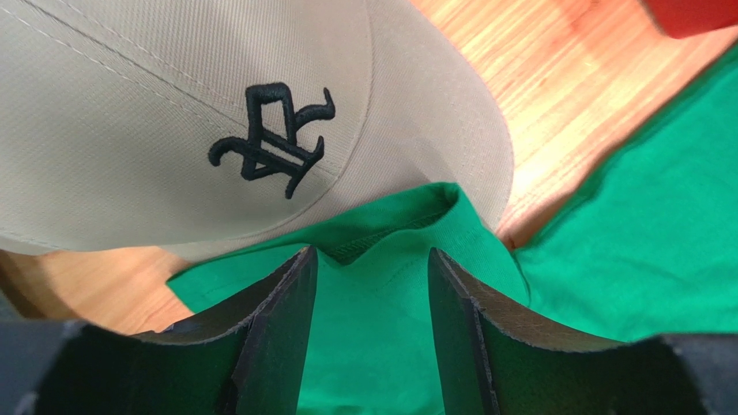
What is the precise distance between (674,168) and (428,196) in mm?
153

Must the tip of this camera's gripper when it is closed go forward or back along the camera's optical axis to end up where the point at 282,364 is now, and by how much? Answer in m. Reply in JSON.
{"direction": "back", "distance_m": 0.056}

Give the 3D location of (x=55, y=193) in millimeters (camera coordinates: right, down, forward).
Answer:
(-90, -5, 104)

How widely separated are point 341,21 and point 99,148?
0.10 m

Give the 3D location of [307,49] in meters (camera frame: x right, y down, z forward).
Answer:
(-0.024, -0.057, 0.131)

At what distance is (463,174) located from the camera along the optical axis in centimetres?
17.2

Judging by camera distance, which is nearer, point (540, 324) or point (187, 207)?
point (540, 324)

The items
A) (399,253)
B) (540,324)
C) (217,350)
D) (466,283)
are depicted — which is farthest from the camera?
(399,253)

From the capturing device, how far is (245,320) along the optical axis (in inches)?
3.03

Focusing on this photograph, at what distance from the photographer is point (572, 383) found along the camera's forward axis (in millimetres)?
47

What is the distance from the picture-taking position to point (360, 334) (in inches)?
7.83

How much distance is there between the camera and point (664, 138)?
0.671 feet

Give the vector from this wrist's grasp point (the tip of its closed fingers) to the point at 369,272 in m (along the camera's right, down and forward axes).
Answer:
(-0.001, 0.009, 0.019)

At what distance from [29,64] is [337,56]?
0.311ft

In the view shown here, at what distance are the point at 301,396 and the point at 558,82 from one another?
22.0 centimetres

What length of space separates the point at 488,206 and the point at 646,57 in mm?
126

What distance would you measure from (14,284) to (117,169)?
15.8cm

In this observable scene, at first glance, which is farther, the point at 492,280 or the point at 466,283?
the point at 492,280

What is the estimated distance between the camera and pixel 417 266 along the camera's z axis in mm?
166

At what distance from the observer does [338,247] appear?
17.5 cm

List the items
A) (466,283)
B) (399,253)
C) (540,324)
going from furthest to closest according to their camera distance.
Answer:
(399,253)
(466,283)
(540,324)

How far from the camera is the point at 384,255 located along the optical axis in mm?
163

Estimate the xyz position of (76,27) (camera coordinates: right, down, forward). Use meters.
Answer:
(-0.068, -0.042, 0.085)

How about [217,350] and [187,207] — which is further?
[187,207]

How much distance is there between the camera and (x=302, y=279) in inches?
4.65

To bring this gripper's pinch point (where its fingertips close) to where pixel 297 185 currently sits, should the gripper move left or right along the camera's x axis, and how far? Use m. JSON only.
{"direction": "left", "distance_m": 0.029}

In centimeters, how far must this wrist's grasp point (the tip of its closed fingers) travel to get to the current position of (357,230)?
2.5
